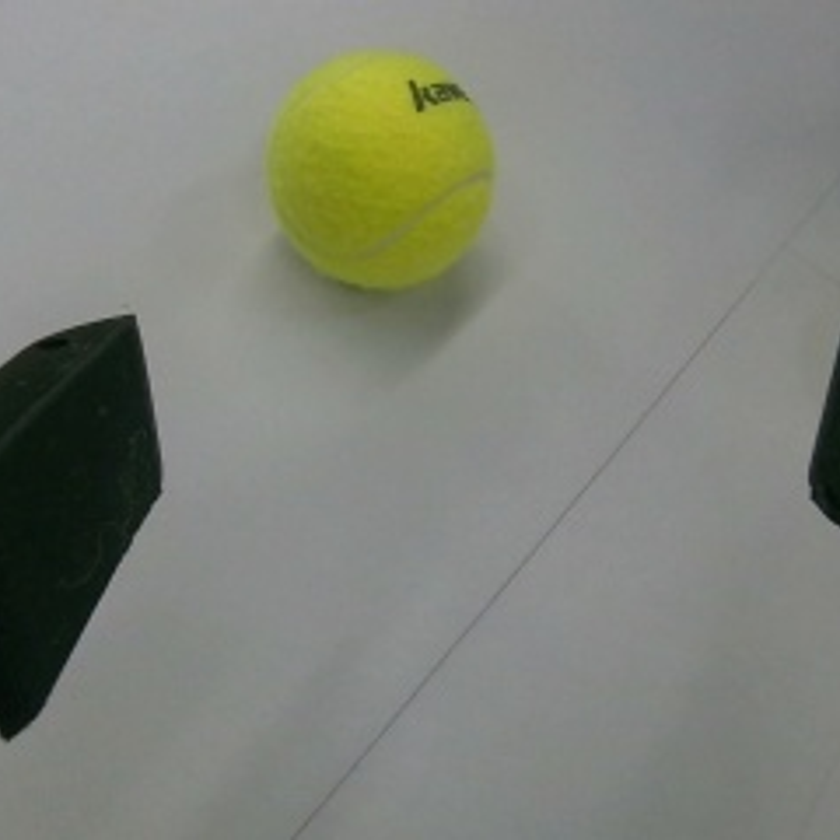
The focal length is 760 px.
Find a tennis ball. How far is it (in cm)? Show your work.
Location: (379, 145)
Edges: (379, 54), (379, 288)
Span in the image = 288 - 54 = 234 px
True span ~ 6.2 cm
Depth = focal length * true span / span in the image = 760 * 6.2 / 234 = 20.1 cm
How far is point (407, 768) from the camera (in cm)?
17.5
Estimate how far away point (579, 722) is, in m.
0.19
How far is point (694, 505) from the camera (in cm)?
22.1
